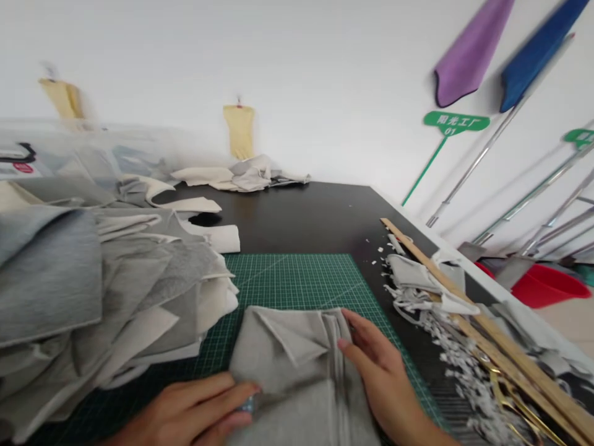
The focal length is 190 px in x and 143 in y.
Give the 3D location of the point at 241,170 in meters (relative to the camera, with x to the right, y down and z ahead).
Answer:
(-0.272, -0.347, 0.931)

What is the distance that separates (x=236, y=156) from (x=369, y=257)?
943 mm

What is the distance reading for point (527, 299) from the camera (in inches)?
58.02

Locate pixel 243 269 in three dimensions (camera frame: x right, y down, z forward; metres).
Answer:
(-0.114, 0.131, 0.408)

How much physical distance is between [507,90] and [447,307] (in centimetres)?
114.1

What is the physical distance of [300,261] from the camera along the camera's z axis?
448 millimetres

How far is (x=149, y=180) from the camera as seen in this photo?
20.73 inches

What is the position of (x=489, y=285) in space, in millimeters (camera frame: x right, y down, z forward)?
(440, 188, 433)

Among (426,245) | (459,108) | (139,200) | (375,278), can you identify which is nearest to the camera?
(375,278)

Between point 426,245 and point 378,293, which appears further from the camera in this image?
point 426,245

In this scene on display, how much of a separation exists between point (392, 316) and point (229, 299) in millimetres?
293

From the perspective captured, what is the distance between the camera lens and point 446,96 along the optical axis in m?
0.778

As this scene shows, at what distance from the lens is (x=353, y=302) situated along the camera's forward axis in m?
0.357

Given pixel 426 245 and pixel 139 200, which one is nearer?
pixel 139 200

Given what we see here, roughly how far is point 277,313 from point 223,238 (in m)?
0.274

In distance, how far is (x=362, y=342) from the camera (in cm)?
27.3

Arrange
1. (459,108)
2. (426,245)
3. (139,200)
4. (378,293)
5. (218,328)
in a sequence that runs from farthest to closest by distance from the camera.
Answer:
1. (459,108)
2. (426,245)
3. (139,200)
4. (378,293)
5. (218,328)

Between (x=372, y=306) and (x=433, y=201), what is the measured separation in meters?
1.144

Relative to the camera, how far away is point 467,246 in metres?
1.284

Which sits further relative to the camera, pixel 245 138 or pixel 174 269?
pixel 245 138

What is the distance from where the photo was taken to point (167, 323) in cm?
22.9

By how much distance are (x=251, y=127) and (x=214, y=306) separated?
0.959 metres

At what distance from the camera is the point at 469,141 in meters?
0.964
